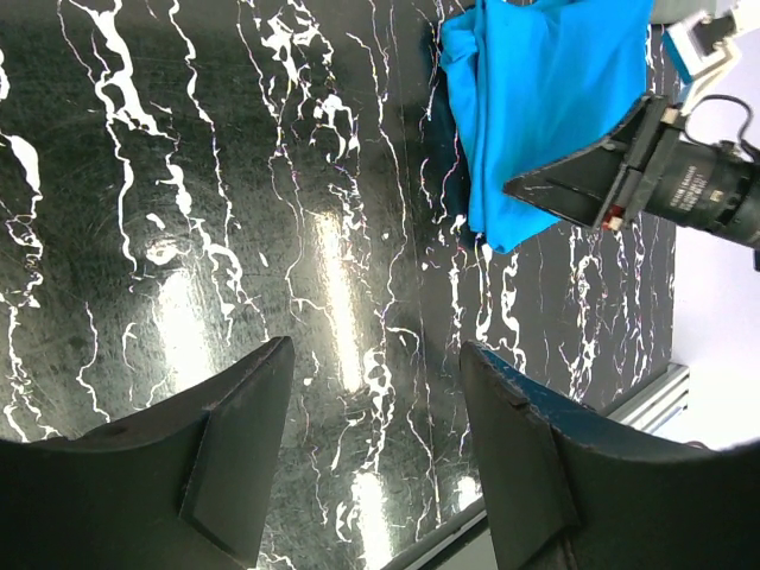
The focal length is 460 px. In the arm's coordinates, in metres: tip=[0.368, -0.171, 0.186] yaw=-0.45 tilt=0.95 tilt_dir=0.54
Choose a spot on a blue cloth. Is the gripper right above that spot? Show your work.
Blue cloth: pixel (548, 74)
Spot straight below the gripper: (206, 293)
Offset right in the image ≈ 0.268 m
Offset up in the image ≈ 0.175 m
Image right, in the arm's axes = (cos(yaw), sin(yaw)) = (cos(-0.45), sin(-0.45)) = (0.900, -0.435)
Image up, in the arm's axes = (-sin(yaw), cos(yaw)) = (0.435, 0.900)
Move = offset right × image right + offset up × image up = 0.268 × (0.900, -0.435) + 0.175 × (0.435, 0.900) = (0.317, 0.041) m
New position = tip + move = (0.368, -0.171) + (0.317, 0.041) = (0.685, -0.130) m
Length of the move = √(0.317² + 0.041²) = 0.320 m
Lined up (within 0.02 m)? 0.320 ≥ 0.02, so no
